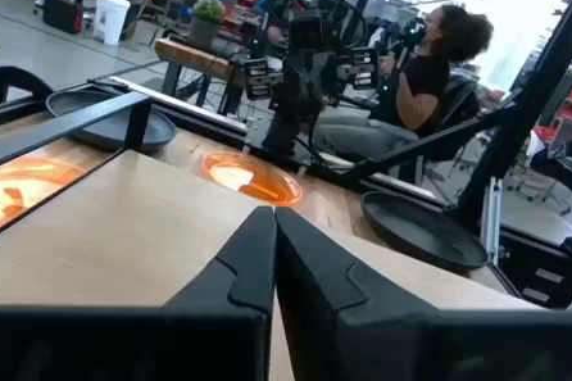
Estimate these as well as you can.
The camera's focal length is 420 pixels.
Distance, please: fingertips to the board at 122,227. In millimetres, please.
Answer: ~344 millimetres.
